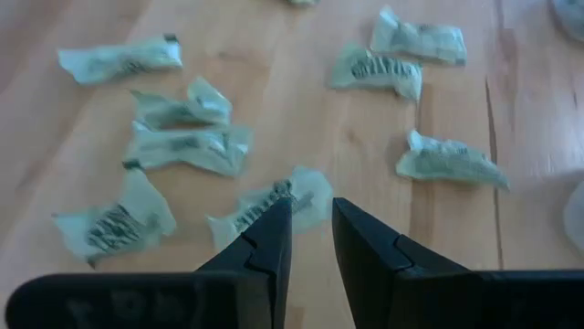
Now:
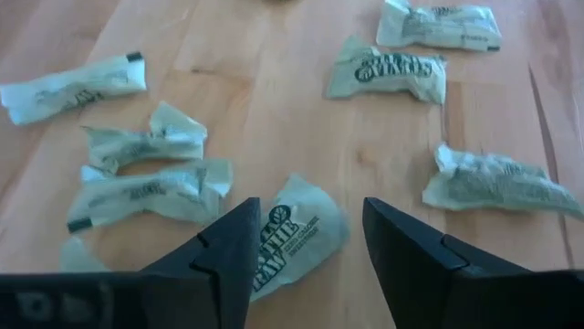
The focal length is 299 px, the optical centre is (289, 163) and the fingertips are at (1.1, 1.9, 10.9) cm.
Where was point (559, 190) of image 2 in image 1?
[494, 169]
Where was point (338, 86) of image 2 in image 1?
[337, 78]
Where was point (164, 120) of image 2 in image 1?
[199, 91]
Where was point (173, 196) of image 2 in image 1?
[206, 151]
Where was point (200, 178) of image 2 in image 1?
[225, 140]
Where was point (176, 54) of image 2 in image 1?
[206, 40]
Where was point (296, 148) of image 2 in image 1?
[301, 124]
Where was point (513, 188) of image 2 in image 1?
[462, 166]
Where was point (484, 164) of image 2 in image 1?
[444, 147]
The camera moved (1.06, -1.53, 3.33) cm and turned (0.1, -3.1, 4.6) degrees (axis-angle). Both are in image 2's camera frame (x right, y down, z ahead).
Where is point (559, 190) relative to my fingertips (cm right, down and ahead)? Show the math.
Same point in image 1: (494, 169)
Lens distortion: small
With the camera's turn undone = (494, 169) rotated by (-0.1, 3.1, -4.6) degrees = (519, 152)
Shift in x = 519 - 559 = -40 px
Pixels from centre = 519 - 289 = 230 px
Depth = (focal length * move right - pixels from centre * move ahead) / shift = (299 * 1.06 - 230 * 3.33) / (-40) = (316.94 - 765.9) / (-40) = -448.96 / (-40) = 11.2 cm
Right of the camera ~ 10.3 cm
Down from the camera ~ 1.0 cm
From the fingertips = (right, down, depth) - fingertips = (10.3, 1.0, 11.2) - (1.1, 1.9, 10.9) = (9.2, -0.9, 0.3) cm
Between the fingers? no
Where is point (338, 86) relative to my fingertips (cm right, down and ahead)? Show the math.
Same point in image 1: (337, 78)
Lens distortion: small, but the point shifts too little to triangulate reliably
Depth ~ 13.8 cm
Right of the camera = (x - centre x) * depth / focal length = (338 - 289) * 13.8 / 299 = 2.3 cm
Down from the camera = (y - centre y) * depth / focal length = (86 - 163) * 13.8 / 299 = -3.6 cm
From the fingertips = (right, down, depth) - fingertips = (2.3, -3.6, 13.8) - (1.1, 1.9, 10.9) = (1.2, -5.5, 2.9) cm
Between the fingers? no
